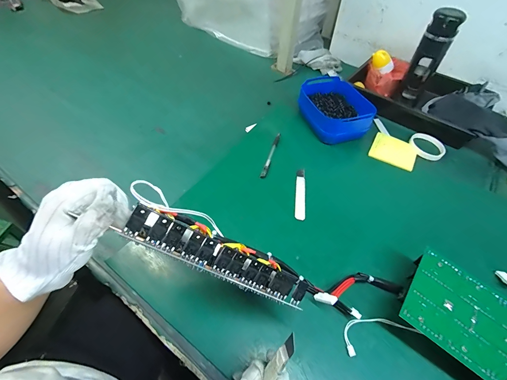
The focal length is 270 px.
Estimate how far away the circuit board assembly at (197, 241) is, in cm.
30.3
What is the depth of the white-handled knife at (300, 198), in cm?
58.8
